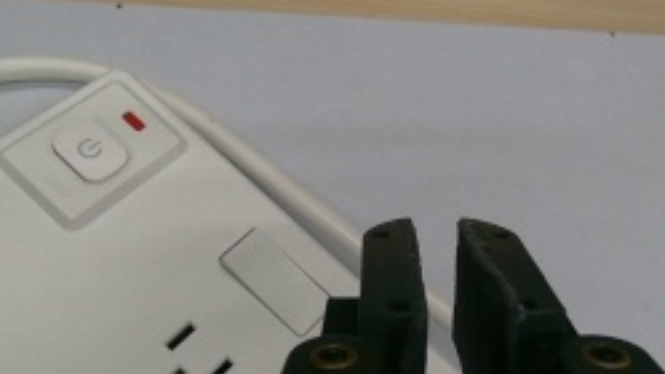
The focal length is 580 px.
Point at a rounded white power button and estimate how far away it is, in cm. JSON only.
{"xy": [86, 145], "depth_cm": 14.8}
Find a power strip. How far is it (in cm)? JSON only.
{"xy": [89, 284], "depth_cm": 13.8}
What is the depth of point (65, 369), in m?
0.130
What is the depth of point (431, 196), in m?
0.199
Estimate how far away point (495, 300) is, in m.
0.088
